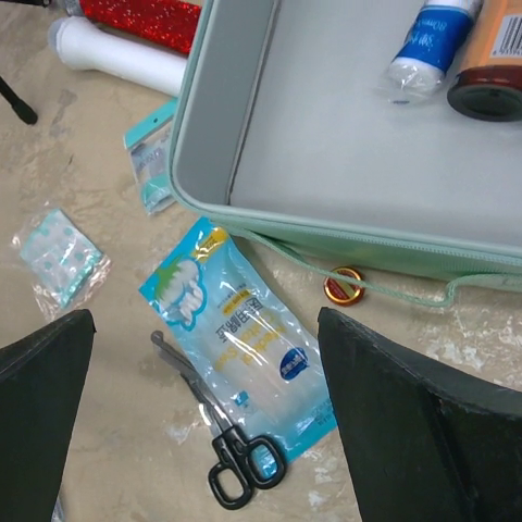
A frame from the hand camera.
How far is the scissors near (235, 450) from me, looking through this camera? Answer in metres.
0.301 metres

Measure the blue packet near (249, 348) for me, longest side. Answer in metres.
0.174 metres

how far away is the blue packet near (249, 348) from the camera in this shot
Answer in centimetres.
29.7 centimetres

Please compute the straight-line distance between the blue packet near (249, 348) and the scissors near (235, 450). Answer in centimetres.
7.4 centimetres

